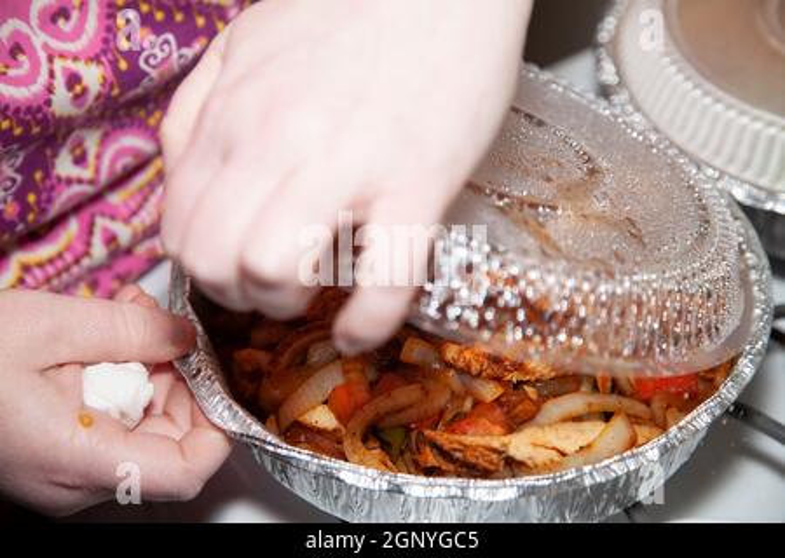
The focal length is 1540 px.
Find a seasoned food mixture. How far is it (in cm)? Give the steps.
Pixel: (438, 400)
Edge pixels: (224, 368), (710, 394)
Size in the image = √((710 − 224)² + (394 − 368)²) = 487 px
Physical size ≈ 19.9 cm
Distance = focal length × physical size ÷ size in the image = 1540 × 19.9 ÷ 487 = 62.9 cm
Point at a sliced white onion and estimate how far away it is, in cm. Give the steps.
Pixel: (587, 407)
Edge pixels: (527, 422), (646, 405)
Size in the image = √((646 − 527)² + (422 − 405)²) = 120 px
Physical size ≈ 4.9 cm
Distance = focal length × physical size ÷ size in the image = 1540 × 4.9 ÷ 120 = 62.9 cm
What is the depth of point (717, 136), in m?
0.716
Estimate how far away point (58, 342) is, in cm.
60.8
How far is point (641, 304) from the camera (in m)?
0.564
